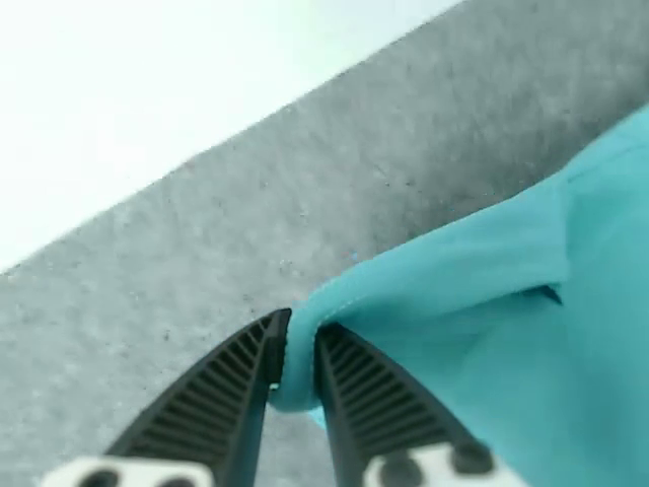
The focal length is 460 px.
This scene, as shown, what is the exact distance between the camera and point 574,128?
0.270 m

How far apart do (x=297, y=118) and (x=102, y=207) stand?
0.182 metres

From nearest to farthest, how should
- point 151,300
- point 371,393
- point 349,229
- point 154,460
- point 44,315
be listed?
1. point 154,460
2. point 371,393
3. point 349,229
4. point 151,300
5. point 44,315

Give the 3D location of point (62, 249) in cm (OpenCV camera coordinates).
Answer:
(-22.3, 0.3, 39.4)

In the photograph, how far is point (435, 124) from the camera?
302mm

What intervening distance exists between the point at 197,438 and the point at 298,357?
1.68 inches

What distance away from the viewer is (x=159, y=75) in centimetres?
29.9

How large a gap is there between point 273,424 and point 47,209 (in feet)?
0.822

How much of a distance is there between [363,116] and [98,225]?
0.238 meters

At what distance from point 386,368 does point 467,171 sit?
0.691ft

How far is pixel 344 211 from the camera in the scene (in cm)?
30.9

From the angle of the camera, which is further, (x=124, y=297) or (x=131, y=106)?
(x=124, y=297)

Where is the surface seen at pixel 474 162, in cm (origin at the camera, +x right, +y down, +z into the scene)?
(9.4, -5.1, 28.6)

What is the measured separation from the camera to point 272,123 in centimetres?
35.0

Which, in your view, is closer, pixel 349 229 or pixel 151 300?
pixel 349 229

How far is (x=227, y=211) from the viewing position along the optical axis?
342mm

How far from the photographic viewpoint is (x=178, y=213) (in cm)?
35.9

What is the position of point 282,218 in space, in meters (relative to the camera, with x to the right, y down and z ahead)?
(-0.029, -0.019, 0.324)

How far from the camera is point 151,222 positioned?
1.202ft

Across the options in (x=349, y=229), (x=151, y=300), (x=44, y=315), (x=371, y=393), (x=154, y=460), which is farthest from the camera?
(x=44, y=315)

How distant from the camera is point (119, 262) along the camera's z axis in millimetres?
367

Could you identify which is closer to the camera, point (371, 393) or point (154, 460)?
point (154, 460)

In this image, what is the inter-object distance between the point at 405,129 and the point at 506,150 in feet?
0.219
